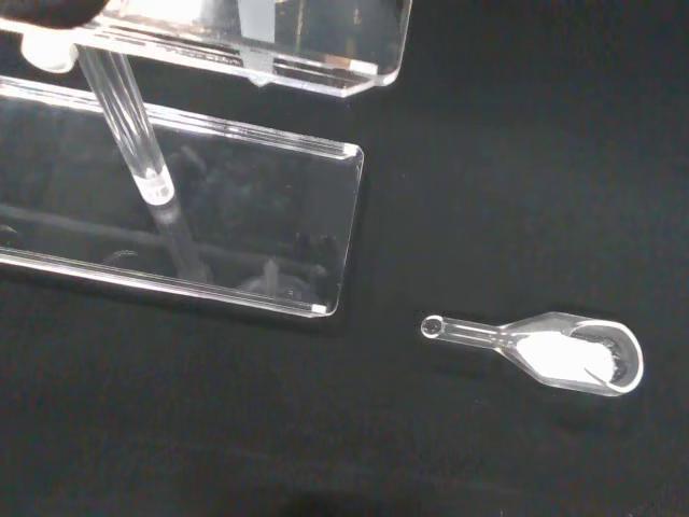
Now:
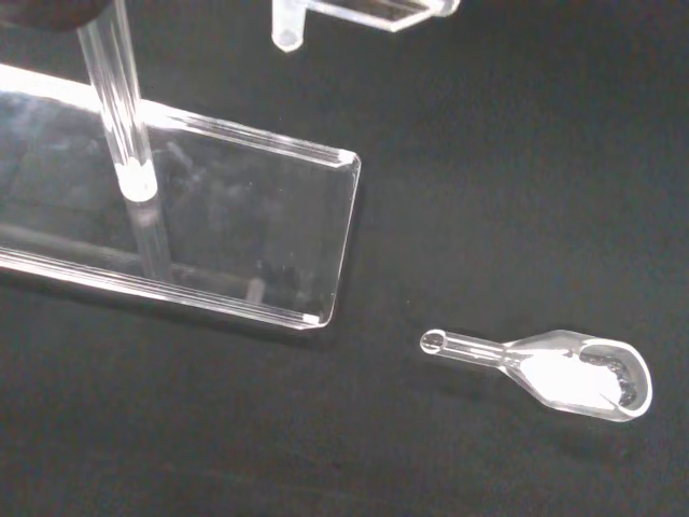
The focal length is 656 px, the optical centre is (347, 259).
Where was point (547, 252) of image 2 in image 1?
[547, 234]
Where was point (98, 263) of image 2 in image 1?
[125, 264]
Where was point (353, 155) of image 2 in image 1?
[357, 148]
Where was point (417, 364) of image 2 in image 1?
[419, 347]
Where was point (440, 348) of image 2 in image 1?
[439, 332]
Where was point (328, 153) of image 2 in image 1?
[334, 147]
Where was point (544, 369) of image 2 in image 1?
[540, 349]
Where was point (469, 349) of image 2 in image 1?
[466, 332]
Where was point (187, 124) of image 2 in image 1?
[200, 126]
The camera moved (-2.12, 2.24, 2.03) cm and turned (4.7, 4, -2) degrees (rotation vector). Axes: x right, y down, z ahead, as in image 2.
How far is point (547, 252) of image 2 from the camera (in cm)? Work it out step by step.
In image 1: (547, 234)
Lens distortion: small
Corrected for the turn = (547, 234) rotated by (-4.7, -4, 2) degrees = (498, 294)
Shift in x = 498 - 547 = -49 px
Pixels from centre = 498 - 347 = 151 px
Depth = (focal length * move right - pixels from centre * move ahead) / shift = (656 * (-2.12) - 151 * 2.03) / (-49) = (-1390.72 - 306.53) / (-49) = -1697.25 / (-49) = 34.6 cm
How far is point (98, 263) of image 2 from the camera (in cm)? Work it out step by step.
In image 1: (125, 264)
Lens distortion: small
Corrected for the turn = (125, 264) rotated by (-4.7, -4, 2) degrees = (71, 310)
Shift in y = 310 - 263 = 47 px
Pixels from centre = 310 - 259 = 51 px
Depth = (focal length * move down - pixels from centre * move ahead) / shift = (656 * 2.24 - 51 * 2.03) / 47 = (1469.44 - 103.53) / 47 = 1365.91 / 47 = 29.1 cm
